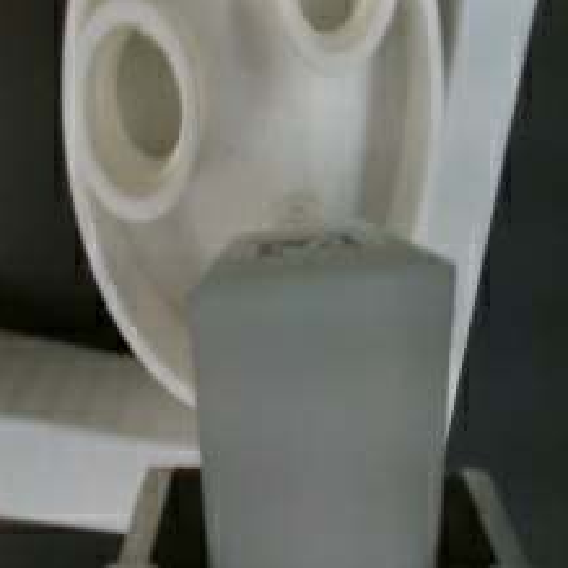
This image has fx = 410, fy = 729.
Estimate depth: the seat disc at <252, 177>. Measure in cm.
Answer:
Around 13.6 cm.
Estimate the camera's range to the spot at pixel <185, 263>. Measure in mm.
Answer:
Around 138 mm.
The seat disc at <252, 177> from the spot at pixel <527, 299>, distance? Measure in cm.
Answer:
Around 11.5 cm.
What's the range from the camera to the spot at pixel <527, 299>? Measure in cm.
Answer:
Around 16.5 cm.
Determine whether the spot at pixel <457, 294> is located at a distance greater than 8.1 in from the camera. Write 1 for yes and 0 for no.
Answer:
0
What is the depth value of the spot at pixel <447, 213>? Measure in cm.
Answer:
Around 12.2 cm.
